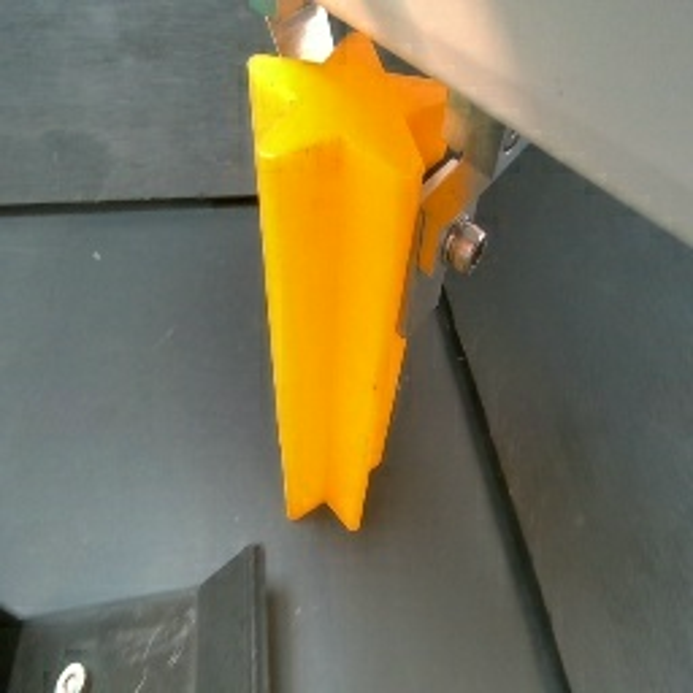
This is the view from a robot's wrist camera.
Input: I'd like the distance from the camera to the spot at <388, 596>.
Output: Somewhere near 19.2 centimetres.
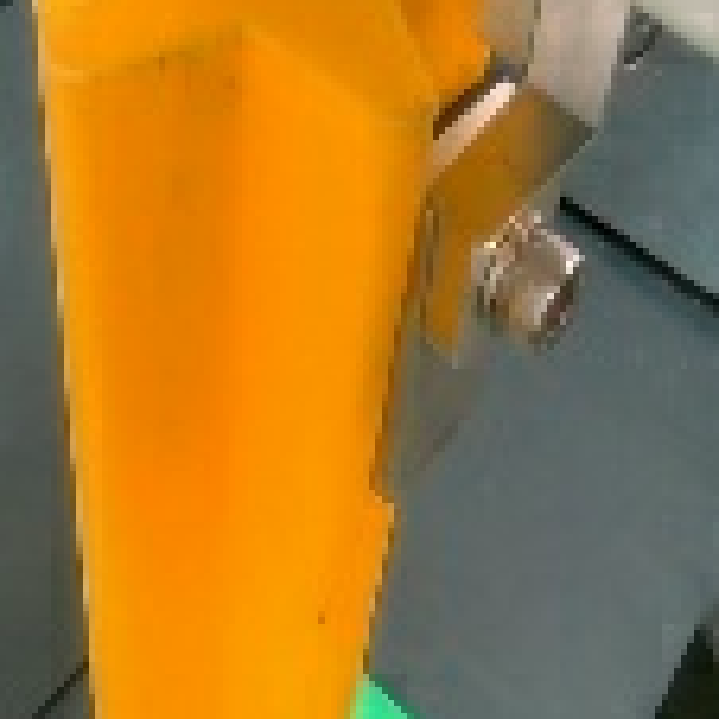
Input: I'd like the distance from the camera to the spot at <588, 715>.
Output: Somewhere near 46.6 centimetres.
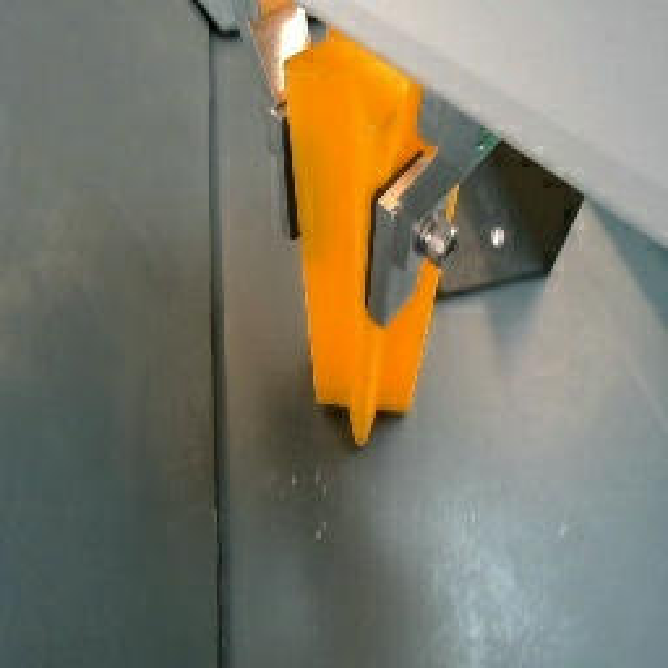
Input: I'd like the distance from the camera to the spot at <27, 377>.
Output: Somewhere near 17.1 centimetres.
